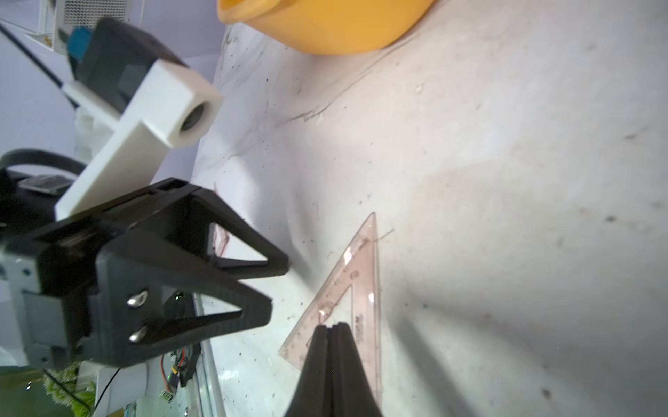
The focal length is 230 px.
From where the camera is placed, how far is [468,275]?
84 millimetres

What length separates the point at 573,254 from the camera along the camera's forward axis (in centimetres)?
6.5

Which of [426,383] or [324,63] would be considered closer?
[426,383]

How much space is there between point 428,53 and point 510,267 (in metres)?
0.089

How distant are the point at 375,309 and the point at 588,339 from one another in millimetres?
71

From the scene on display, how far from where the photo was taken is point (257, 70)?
0.903 feet

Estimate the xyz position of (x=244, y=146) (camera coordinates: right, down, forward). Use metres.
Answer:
(-0.102, -0.064, 0.279)

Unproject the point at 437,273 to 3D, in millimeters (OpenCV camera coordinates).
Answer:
(43, 26, 93)

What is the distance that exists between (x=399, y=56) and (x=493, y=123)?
0.195ft

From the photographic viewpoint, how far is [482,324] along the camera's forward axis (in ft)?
0.262

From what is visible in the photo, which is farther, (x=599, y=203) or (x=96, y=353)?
(x=96, y=353)

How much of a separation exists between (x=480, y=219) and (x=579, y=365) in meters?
0.043

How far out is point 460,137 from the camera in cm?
9.1

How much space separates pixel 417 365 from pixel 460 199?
2.55 inches

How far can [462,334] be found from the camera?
84mm

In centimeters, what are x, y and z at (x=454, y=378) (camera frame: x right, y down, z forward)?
(4.5, 5.9, 8.5)

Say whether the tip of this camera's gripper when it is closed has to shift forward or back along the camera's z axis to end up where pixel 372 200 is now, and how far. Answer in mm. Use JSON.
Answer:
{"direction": "forward", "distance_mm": 26}

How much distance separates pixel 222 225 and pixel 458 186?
0.145 meters

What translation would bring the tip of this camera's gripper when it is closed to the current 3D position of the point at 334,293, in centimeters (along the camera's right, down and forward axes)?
(0.2, -0.2, 4.1)

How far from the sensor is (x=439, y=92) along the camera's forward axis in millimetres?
99

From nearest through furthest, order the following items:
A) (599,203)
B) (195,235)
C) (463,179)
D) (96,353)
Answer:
(599,203)
(463,179)
(96,353)
(195,235)

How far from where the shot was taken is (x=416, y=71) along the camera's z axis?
10.9cm

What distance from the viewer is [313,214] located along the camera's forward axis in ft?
0.519

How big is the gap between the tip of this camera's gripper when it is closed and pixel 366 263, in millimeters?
38

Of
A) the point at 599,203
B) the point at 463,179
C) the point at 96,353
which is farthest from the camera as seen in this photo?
the point at 96,353

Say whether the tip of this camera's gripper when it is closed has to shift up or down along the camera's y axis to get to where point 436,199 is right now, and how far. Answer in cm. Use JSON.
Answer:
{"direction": "up", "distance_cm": 5.2}

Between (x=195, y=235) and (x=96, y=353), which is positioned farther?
(x=195, y=235)
